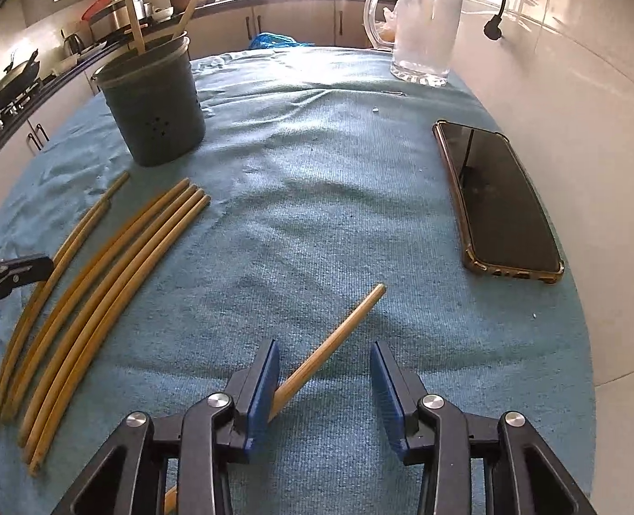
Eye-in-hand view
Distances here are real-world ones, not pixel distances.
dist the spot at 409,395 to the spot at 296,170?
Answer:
6.3 in.
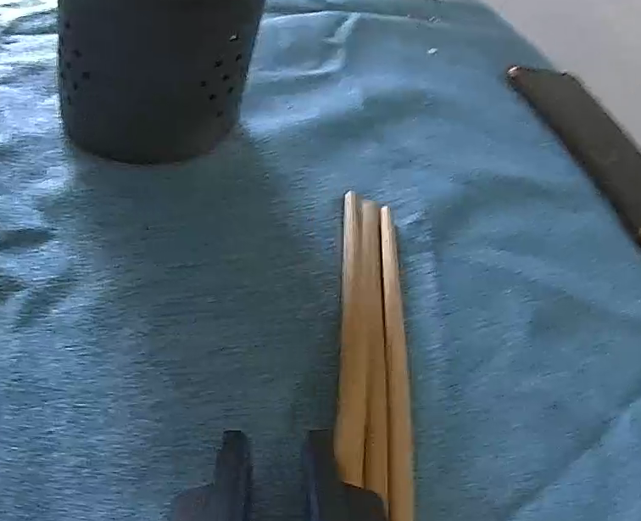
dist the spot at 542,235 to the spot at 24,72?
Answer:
9.9 in.
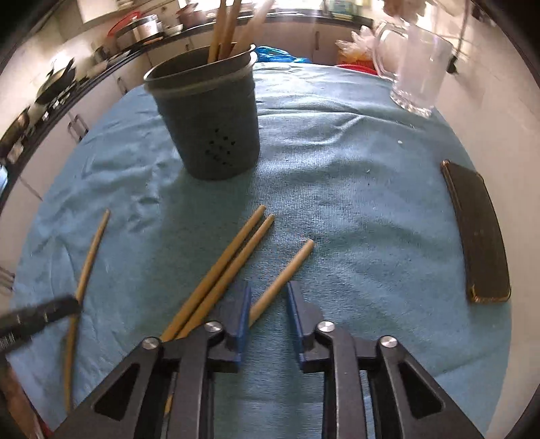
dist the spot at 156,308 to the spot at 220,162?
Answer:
4.7 in.
